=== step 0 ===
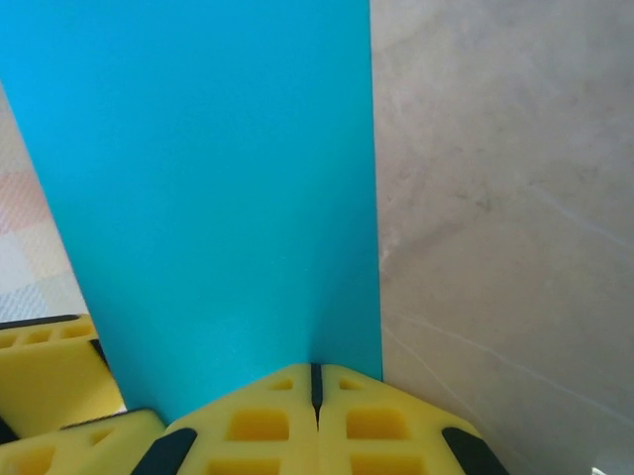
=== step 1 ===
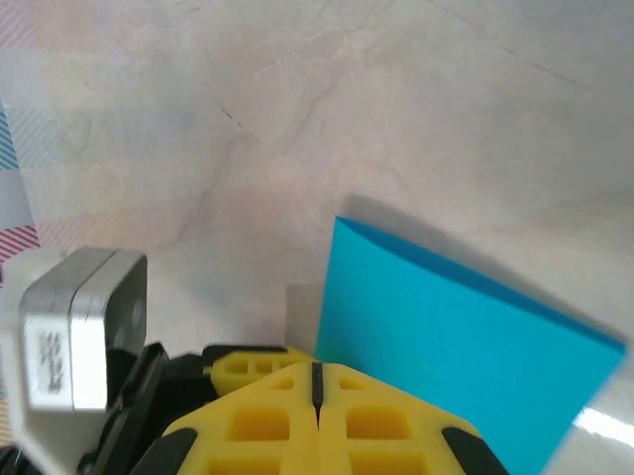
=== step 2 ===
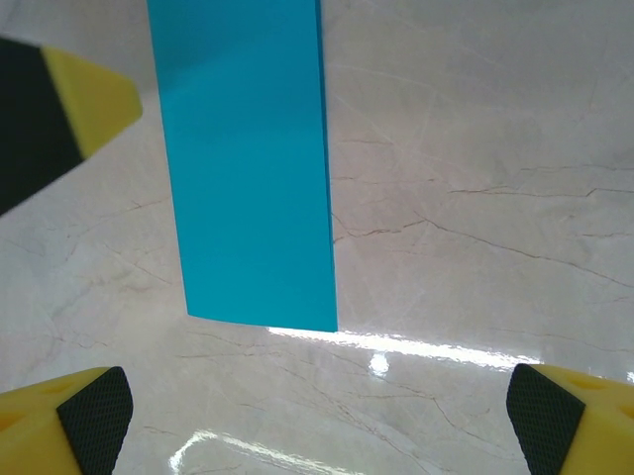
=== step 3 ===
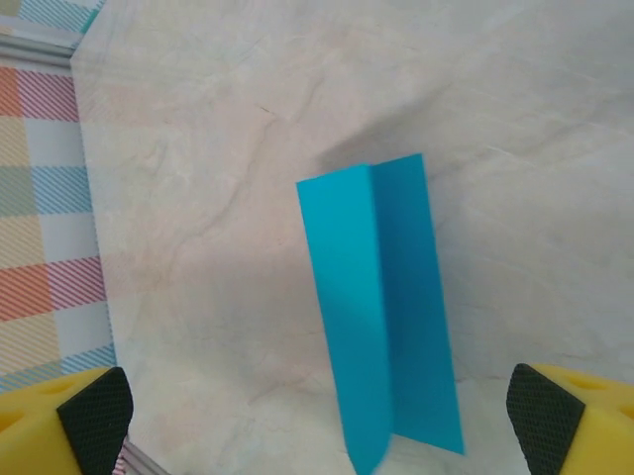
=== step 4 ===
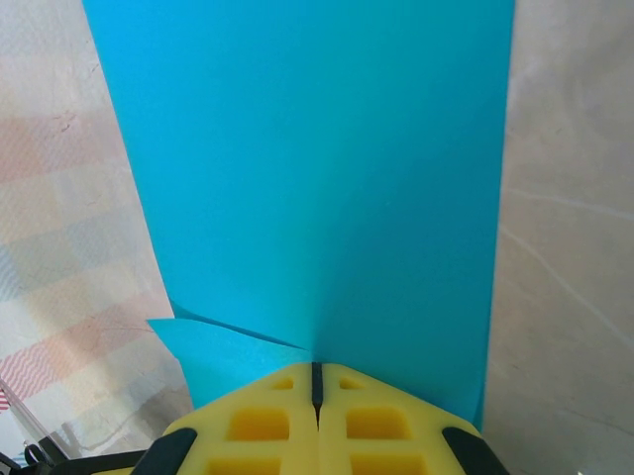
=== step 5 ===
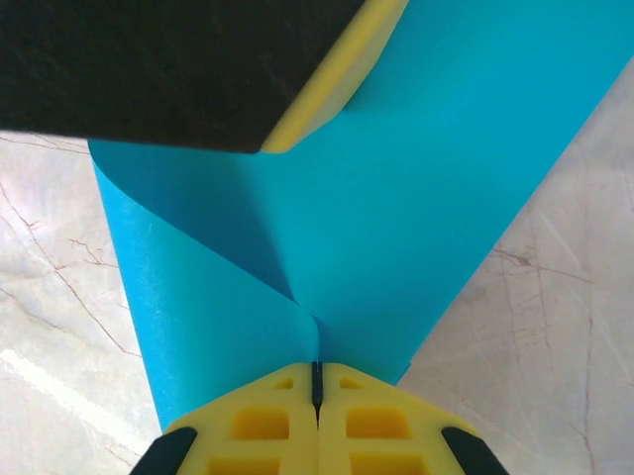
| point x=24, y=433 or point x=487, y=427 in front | point x=487, y=427 |
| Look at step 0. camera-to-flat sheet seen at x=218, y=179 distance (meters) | 0.079 |
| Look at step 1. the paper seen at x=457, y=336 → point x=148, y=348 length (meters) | 0.144 |
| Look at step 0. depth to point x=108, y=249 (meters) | 0.093 |
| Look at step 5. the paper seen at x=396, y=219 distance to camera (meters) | 0.088 |
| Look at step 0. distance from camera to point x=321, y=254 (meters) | 0.075 |
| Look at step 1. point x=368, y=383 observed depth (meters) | 0.079 |
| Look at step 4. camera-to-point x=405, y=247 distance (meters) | 0.067 |
